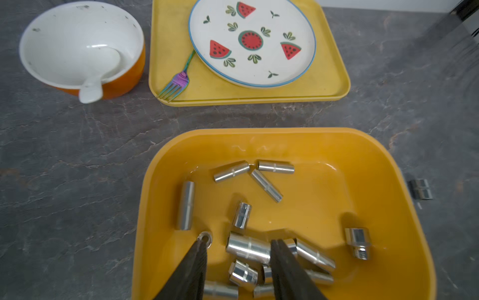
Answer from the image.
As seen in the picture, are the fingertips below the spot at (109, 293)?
no

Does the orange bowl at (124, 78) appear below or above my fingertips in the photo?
above

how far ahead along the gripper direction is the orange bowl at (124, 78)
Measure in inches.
5.2

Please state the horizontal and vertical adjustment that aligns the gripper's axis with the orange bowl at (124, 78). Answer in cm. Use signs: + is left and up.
12.2, 7.3

